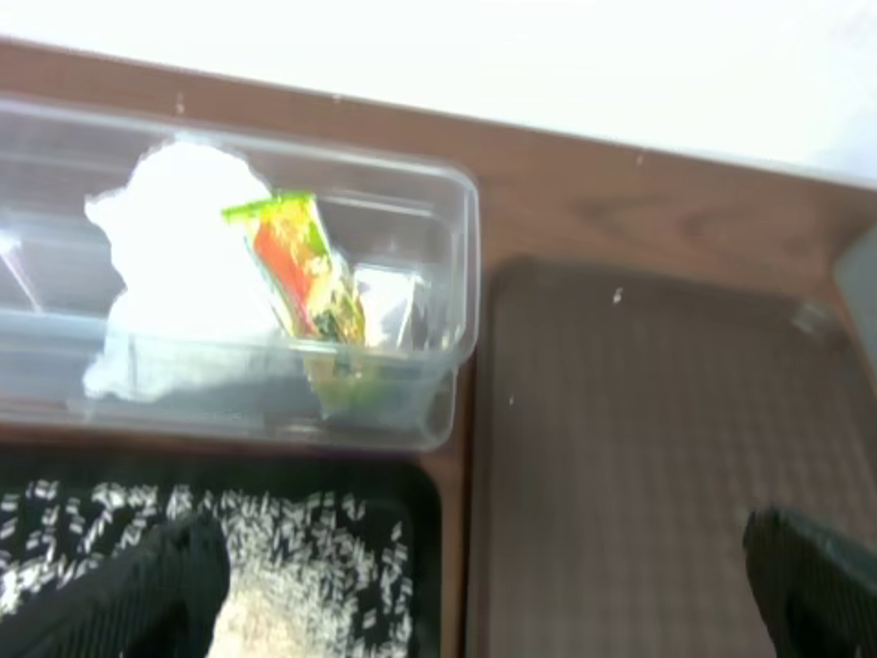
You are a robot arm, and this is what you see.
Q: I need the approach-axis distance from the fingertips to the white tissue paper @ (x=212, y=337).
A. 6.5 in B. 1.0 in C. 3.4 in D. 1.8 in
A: A
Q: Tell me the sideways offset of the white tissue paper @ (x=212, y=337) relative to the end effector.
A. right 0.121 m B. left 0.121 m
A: B
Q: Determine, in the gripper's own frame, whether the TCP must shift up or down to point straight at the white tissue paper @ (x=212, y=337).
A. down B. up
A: A
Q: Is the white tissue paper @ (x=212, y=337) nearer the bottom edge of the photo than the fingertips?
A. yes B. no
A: B
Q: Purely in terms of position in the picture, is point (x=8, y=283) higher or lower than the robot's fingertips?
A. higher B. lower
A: A
